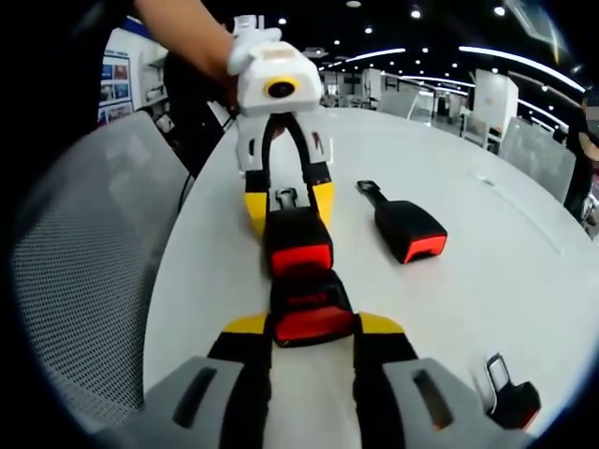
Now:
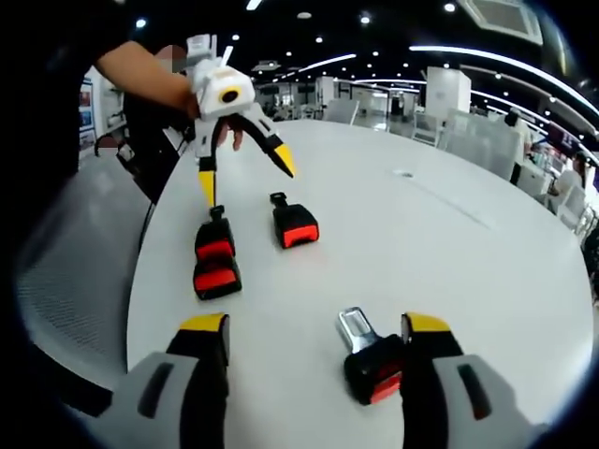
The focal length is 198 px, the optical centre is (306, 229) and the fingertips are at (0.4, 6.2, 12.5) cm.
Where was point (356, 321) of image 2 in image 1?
[497, 373]
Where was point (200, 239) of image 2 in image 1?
[274, 238]
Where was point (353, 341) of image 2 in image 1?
[494, 398]
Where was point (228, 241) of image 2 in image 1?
[328, 247]
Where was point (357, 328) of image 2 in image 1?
[497, 379]
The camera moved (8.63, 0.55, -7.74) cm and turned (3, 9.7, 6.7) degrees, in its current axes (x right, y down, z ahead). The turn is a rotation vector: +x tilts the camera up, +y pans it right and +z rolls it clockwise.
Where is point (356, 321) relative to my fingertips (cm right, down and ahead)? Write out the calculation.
In image 1: (497, 373)
Lens distortion: too large to triangulate
Depth ≈ 15.6 cm
Right of the camera ≈ 4.4 cm
Down from the camera ≈ 8.0 cm
Offset = (right, down, depth) - fingertips = (4.4, 8.0, 15.6) - (0.4, 6.2, 12.5) = (4.0, 1.8, 3.1) cm
Between the fingers? no
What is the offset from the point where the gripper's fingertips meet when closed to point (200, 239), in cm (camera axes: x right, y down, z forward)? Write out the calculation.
In image 1: (274, 238)
Lens distortion: too large to triangulate
Depth ≈ 21.7 cm
Right of the camera ≈ -12.9 cm
Down from the camera ≈ 1.2 cm
Offset = (right, down, depth) - fingertips = (-12.9, 1.2, 21.7) - (0.4, 6.2, 12.5) = (-13.3, -5.0, 9.2) cm
Between the fingers? no
